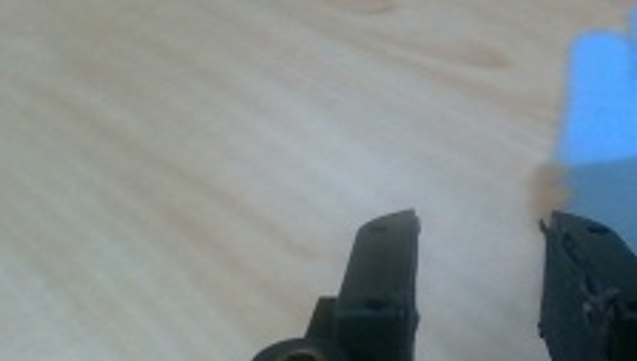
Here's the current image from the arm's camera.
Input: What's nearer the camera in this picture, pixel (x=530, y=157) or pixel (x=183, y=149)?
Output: pixel (x=530, y=157)
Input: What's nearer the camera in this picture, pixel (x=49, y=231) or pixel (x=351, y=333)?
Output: pixel (x=351, y=333)
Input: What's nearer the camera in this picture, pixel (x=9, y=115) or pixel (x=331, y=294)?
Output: pixel (x=331, y=294)
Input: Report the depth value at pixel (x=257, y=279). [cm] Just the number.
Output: 18.3
